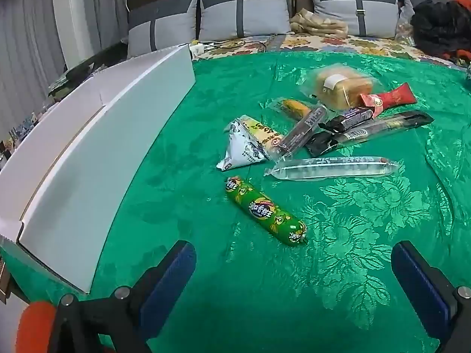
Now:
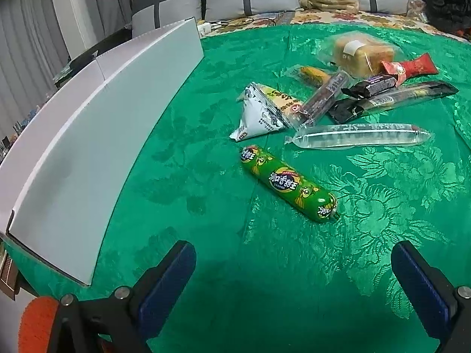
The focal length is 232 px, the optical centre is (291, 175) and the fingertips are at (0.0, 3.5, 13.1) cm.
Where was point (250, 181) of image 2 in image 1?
[233, 208]
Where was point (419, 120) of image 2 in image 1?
[390, 151]
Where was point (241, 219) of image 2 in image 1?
[224, 241]
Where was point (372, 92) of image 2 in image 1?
[347, 126]
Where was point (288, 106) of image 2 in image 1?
[269, 139]
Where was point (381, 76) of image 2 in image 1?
[357, 109]
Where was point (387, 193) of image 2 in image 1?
[353, 220]
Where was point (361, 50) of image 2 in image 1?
[340, 84]
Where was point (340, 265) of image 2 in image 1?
[307, 282]
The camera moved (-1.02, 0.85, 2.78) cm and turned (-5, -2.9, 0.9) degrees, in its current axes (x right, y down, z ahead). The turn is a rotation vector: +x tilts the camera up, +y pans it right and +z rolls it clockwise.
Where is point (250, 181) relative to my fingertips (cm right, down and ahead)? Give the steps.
In image 1: (233, 208)
Lens distortion: small
With the camera's turn undone = (233, 208) rotated by (5, 2.9, -0.9) degrees = (246, 188)
Parallax in y = 188 − 181 = 7 px, too small to triangulate
Estimated depth ≈ 19.9 cm
Right of the camera = (x − centre x) × depth ÷ focal length = (250 − 291) × 19.9 ÷ 232 = -3.5 cm
Down from the camera = (y − centre y) × depth ÷ focal length = (181 − 175) × 19.9 ÷ 232 = 0.5 cm
From the fingertips = (right, down, depth) − fingertips = (-3.5, 0.5, 19.9) − (0.0, 3.5, 13.1) = (-3.5, -3.0, 6.8) cm
Between the fingers? no
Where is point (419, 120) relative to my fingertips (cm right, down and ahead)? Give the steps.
In image 1: (390, 151)
Lens distortion: too large to triangulate
Estimated depth ≈ 23.7 cm
Right of the camera ≈ 15.0 cm
Down from the camera ≈ -6.5 cm
From the fingertips = (right, down, depth) − fingertips = (15.0, -6.5, 23.7) − (0.0, 3.5, 13.1) = (15.0, -10.0, 10.6) cm
Between the fingers? no
